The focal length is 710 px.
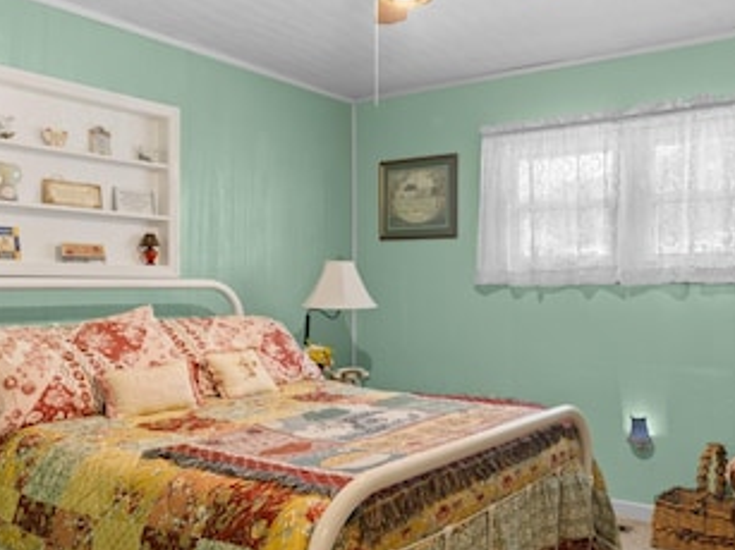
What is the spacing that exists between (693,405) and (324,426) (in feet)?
7.41

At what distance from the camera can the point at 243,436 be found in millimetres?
2597

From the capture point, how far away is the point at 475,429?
101 inches

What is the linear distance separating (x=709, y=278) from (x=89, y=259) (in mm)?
3324

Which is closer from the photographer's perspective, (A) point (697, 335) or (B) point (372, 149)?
(A) point (697, 335)

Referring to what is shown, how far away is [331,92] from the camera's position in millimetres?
5288

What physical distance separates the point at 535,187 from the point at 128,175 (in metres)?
2.38

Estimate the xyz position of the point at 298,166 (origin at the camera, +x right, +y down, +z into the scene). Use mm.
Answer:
(-438, -742, 5064)

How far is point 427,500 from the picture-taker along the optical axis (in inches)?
80.7

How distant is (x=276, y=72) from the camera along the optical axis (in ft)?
16.0

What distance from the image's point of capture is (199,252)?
445cm

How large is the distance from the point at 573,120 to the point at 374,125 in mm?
1626

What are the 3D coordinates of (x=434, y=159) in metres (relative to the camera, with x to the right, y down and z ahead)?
(0.49, -0.81, 5.00)

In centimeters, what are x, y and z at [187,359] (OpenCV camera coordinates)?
(-82, 41, 358)

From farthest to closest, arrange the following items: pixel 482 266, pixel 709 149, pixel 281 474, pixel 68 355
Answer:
1. pixel 482 266
2. pixel 709 149
3. pixel 68 355
4. pixel 281 474

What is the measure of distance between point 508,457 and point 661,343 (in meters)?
1.97

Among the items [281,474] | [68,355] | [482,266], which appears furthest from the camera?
[482,266]

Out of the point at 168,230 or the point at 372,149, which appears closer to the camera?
the point at 168,230

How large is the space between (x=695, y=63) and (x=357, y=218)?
102 inches

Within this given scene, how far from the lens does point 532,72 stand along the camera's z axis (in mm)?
4525

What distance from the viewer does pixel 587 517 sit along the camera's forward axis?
8.82 feet

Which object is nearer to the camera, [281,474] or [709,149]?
[281,474]

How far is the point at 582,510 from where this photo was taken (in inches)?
105
